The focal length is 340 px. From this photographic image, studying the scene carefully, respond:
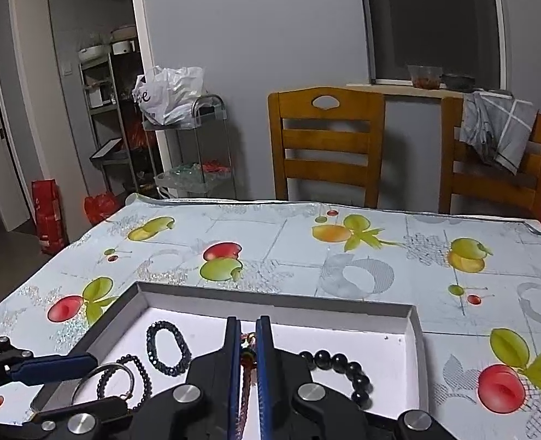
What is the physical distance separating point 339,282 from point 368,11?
1.07m

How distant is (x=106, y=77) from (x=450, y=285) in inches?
102.35

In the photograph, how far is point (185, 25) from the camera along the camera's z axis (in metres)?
1.21

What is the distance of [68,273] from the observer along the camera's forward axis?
0.44 meters

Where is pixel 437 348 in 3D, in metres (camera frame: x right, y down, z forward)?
(0.160, 0.116, 0.272)

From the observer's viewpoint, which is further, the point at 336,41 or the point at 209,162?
the point at 209,162

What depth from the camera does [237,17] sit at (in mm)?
1133

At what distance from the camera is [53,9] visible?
1.73 meters

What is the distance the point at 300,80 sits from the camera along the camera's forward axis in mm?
1186

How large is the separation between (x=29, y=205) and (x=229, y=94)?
2115 millimetres

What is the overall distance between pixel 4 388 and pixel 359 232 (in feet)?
1.64

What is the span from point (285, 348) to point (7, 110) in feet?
8.77

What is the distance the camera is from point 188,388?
0.07m

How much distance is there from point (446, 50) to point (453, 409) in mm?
1243

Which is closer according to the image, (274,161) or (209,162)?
(274,161)

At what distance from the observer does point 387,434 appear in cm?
6.3

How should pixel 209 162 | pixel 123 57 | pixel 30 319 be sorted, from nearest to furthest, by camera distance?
pixel 30 319, pixel 209 162, pixel 123 57

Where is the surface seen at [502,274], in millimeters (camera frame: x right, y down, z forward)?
(298, 62, 351)

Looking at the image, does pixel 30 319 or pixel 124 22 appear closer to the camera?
pixel 30 319

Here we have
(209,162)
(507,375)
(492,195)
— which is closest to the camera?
(507,375)

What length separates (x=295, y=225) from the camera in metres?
0.51

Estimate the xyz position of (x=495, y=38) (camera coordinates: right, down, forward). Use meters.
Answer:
(0.854, -0.697, 0.917)

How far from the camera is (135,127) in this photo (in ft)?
7.80
